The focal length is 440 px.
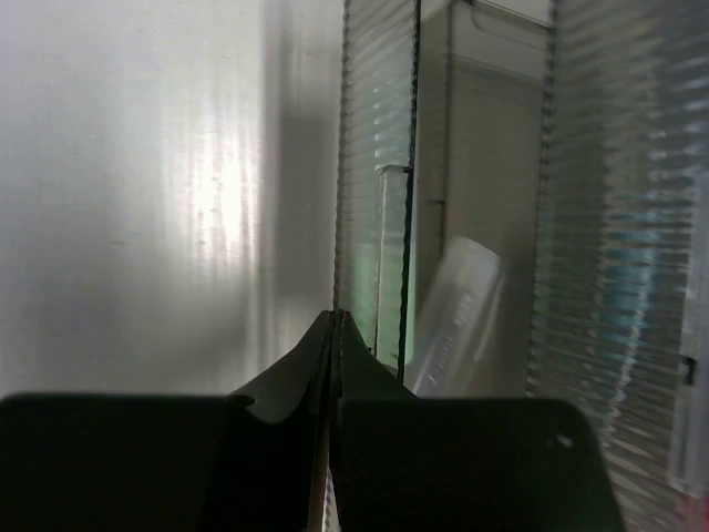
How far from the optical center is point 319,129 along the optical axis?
21.7 centimetres

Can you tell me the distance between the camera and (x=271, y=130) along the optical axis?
20.7cm

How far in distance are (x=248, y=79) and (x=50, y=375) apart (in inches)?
6.09

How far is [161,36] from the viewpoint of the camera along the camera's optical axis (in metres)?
0.18

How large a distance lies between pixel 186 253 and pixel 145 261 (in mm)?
17

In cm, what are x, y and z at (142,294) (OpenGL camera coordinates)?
(-9.4, -1.0, -19.0)

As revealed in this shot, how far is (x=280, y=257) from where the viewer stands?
21.5 centimetres

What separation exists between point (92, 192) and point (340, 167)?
0.11 m

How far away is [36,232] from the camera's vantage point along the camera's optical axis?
17.2cm

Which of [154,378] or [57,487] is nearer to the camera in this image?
[57,487]

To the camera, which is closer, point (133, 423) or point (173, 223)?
point (133, 423)

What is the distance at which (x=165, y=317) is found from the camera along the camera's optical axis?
19.5cm

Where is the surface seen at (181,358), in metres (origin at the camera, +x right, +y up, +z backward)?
(-0.080, -0.040, -0.200)

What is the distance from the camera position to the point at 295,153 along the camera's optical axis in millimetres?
213

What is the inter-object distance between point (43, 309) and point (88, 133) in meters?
0.07

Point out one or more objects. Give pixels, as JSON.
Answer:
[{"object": "blurred pale cylinder", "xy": [454, 310]}]

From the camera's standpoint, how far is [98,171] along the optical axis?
17.9cm

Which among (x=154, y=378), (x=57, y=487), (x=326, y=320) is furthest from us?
(x=154, y=378)
